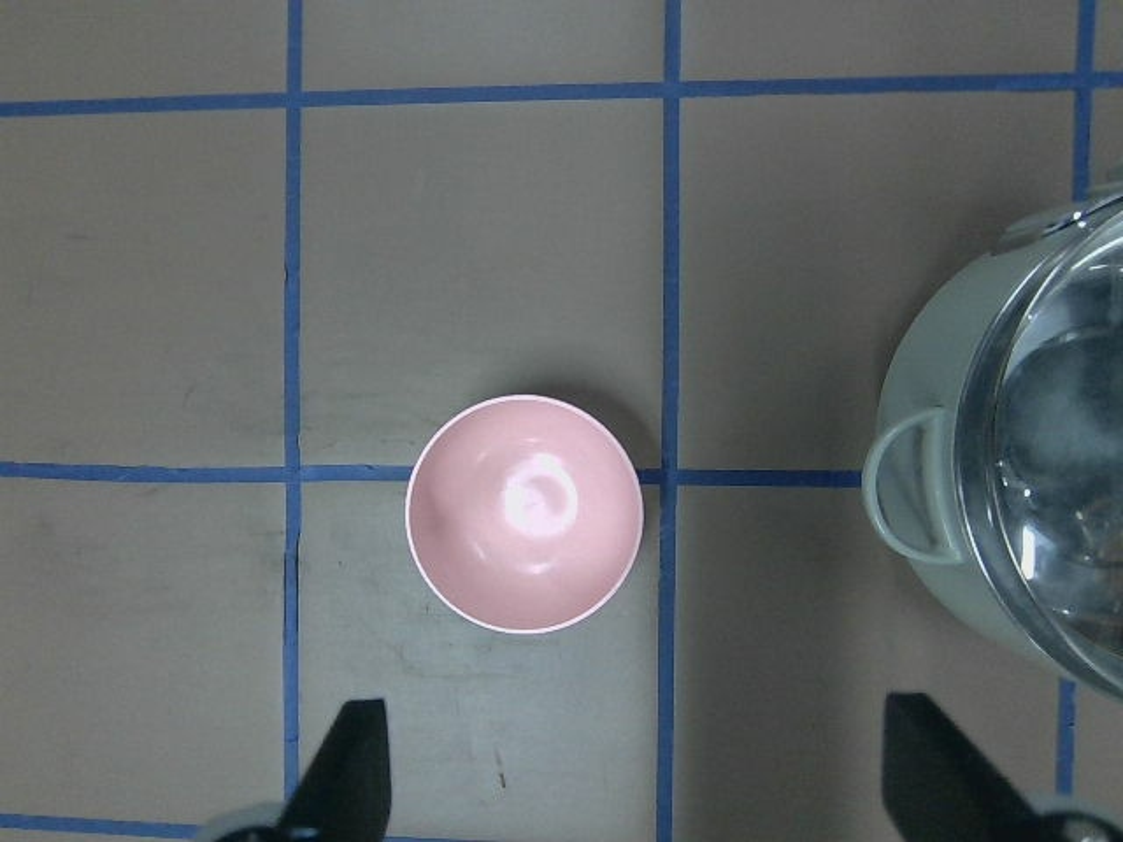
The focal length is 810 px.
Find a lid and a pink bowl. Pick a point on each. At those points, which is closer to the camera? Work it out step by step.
Lid: at (1039, 478), depth ≈ 43.5 cm
Pink bowl: at (523, 504), depth ≈ 50.4 cm
Comparison: 43.5 < 50.4
Answer: lid
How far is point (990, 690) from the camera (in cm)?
48.9
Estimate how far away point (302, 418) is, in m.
0.52
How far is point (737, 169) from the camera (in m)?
0.50
